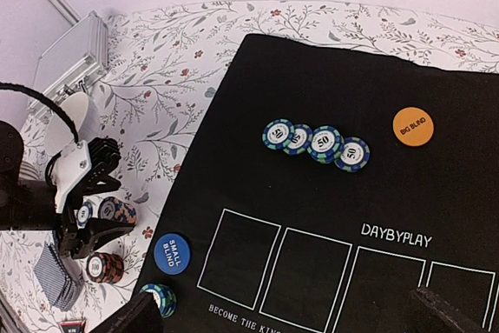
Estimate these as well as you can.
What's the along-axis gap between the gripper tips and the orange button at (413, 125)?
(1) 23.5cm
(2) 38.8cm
(1) 23.5cm
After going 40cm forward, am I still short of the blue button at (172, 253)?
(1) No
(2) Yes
(1) No
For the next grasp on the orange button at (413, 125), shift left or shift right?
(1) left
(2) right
(2) right
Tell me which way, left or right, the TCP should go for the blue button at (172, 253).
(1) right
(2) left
(2) left
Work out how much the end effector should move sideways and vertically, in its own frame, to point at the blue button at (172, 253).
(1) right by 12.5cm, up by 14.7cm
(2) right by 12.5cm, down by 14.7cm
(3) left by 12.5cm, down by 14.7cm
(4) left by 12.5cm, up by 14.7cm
(3) left by 12.5cm, down by 14.7cm
